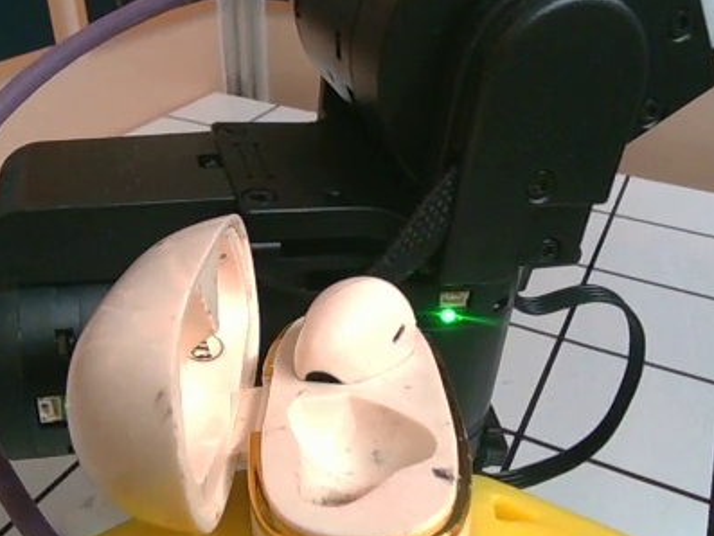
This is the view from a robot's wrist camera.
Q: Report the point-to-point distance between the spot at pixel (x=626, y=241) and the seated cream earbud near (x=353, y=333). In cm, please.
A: 54.7 cm
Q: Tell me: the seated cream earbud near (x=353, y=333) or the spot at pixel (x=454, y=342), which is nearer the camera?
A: That would be the seated cream earbud near (x=353, y=333).
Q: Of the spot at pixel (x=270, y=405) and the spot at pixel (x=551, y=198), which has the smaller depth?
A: The spot at pixel (x=270, y=405) is in front.
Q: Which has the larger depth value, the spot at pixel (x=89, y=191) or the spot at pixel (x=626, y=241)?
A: The spot at pixel (x=626, y=241) is further.
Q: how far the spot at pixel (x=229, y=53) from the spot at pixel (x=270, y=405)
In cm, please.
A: Approximately 86.2 cm.
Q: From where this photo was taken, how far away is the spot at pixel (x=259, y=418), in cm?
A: The camera is 8.0 cm from the spot at pixel (x=259, y=418).
